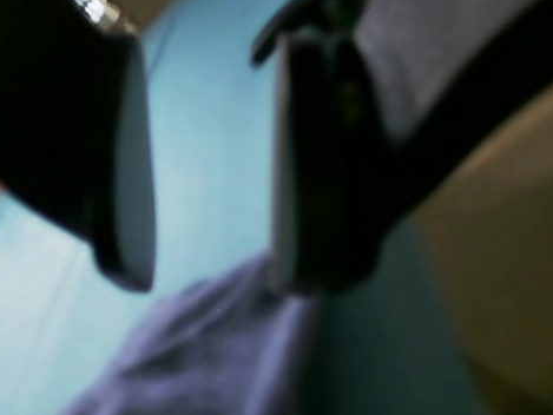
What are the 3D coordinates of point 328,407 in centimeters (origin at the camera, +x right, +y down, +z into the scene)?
(1.2, 4.5, 14.3)

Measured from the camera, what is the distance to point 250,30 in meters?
0.44

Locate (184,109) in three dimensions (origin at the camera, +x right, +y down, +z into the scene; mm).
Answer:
(-64, -69, 432)

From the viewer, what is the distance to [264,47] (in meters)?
0.34

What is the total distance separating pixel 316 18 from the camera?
1.068 ft

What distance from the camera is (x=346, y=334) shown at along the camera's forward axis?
15.7 cm

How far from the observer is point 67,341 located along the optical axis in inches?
11.25

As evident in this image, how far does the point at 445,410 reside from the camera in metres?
0.14

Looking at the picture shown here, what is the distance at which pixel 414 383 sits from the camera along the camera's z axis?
0.15m

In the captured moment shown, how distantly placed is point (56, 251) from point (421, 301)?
1.099 feet

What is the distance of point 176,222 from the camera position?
28.6 centimetres

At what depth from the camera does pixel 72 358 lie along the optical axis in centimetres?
26.4

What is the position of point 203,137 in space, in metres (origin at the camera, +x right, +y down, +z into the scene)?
(-0.041, -0.039, 0.347)
